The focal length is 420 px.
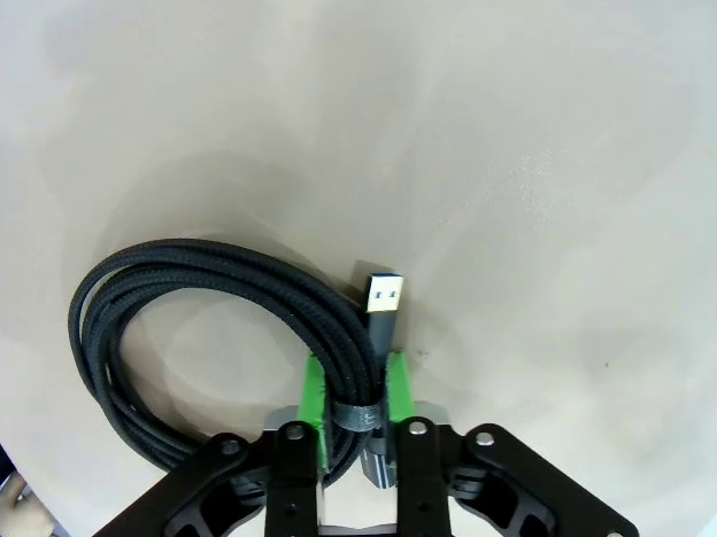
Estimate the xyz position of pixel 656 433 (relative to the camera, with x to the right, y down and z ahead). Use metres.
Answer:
(0.167, 0.091, 0.177)

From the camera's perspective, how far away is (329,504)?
0.621ft

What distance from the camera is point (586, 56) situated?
10.8 cm

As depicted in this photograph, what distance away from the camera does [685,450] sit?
0.187 meters

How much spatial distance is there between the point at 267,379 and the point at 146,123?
10.3 centimetres

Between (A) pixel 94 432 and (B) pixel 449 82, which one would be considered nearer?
(B) pixel 449 82

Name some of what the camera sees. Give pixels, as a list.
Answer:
- tie band [356,415]

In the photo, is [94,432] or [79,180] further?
[94,432]

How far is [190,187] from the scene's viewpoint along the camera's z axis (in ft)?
0.413

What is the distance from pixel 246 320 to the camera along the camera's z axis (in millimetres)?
145

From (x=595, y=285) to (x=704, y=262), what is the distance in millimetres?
62

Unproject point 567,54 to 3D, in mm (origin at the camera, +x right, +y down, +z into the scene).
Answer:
(66, -68, 108)

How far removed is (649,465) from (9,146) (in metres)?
0.364

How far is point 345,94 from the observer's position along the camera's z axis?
0.115m

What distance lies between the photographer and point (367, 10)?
4.14 inches

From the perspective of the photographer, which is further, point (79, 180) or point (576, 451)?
point (576, 451)

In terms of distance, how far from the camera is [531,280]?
0.457 feet

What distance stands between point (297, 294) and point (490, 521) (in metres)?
0.087
